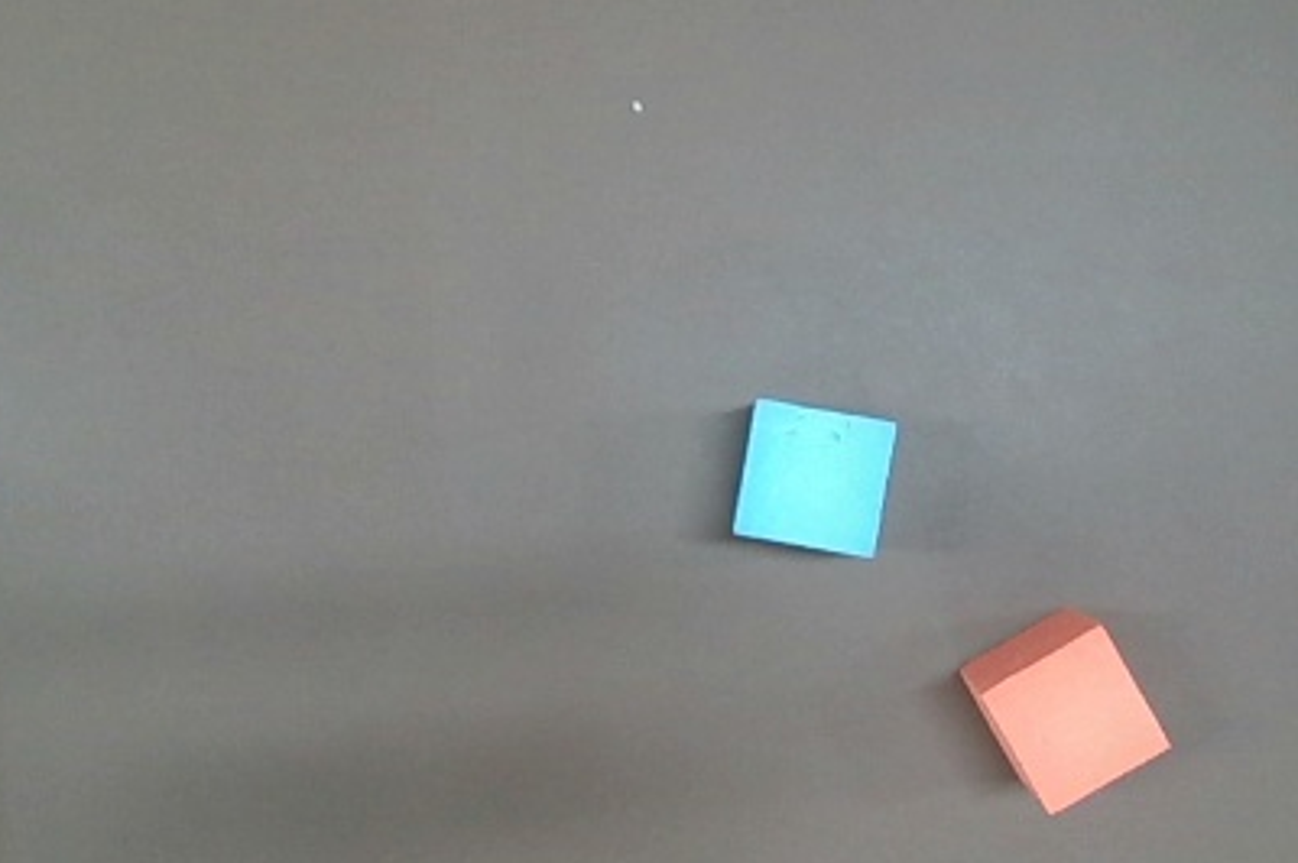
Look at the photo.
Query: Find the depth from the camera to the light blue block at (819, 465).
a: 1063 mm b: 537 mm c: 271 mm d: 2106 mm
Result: b
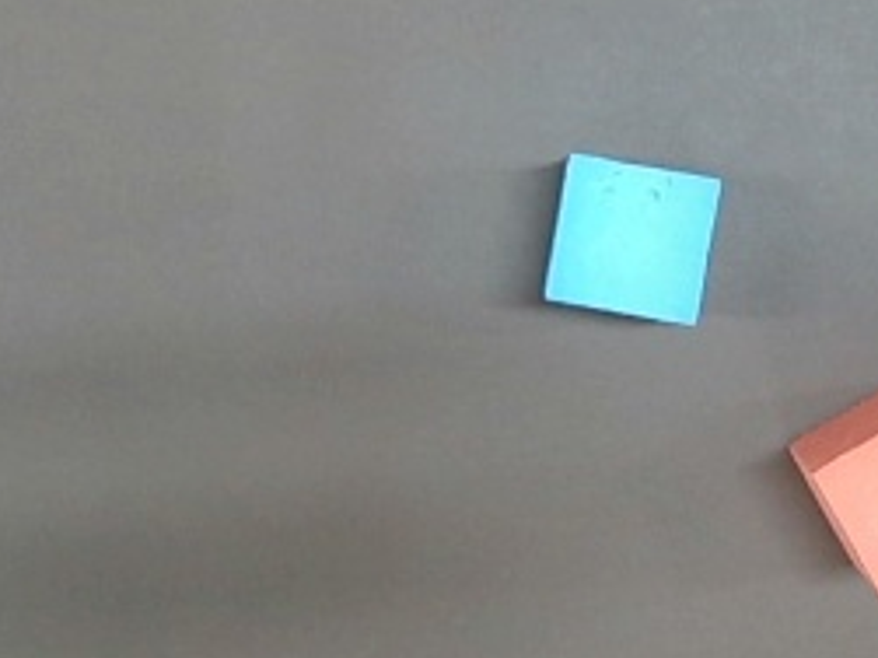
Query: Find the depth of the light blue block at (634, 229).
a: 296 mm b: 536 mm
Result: b
